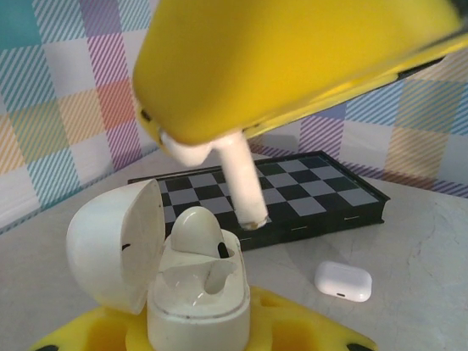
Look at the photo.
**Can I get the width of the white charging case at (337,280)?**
around 1.5 inches

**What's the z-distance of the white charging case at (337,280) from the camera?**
around 14.4 inches

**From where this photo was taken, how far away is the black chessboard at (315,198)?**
around 18.8 inches

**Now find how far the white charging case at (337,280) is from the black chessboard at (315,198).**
around 5.5 inches

